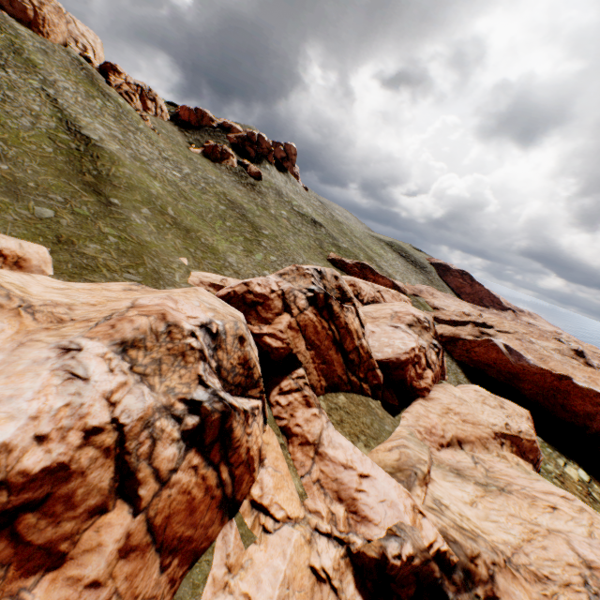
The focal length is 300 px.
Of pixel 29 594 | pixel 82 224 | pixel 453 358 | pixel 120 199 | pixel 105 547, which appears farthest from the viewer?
pixel 453 358

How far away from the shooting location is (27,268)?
57.6 ft

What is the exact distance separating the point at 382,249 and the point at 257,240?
47759 mm

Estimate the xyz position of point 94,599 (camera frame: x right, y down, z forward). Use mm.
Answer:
(-5557, 8089, 8102)

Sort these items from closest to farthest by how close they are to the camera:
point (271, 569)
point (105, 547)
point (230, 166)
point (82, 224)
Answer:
point (105, 547) < point (271, 569) < point (82, 224) < point (230, 166)

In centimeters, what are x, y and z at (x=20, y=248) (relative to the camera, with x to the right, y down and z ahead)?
(-1603, -293, 1719)

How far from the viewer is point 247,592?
1157 centimetres

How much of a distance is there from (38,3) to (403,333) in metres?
68.2

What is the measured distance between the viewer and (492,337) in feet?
155

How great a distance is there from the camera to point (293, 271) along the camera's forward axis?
28.4m

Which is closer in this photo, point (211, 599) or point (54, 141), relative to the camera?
point (211, 599)

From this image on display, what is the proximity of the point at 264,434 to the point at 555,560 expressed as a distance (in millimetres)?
18086

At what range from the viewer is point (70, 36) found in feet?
226

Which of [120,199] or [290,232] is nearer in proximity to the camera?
[120,199]

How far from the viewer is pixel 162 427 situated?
34.5ft

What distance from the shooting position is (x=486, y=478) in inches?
907

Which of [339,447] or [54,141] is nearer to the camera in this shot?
[339,447]

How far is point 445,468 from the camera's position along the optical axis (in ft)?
77.5

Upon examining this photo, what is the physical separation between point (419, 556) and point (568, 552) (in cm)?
1029

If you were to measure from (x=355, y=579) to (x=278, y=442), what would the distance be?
291 inches

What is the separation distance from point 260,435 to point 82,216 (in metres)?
22.4

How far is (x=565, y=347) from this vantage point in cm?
6106

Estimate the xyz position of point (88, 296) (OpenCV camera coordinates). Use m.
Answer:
(-11.50, -0.18, 16.31)
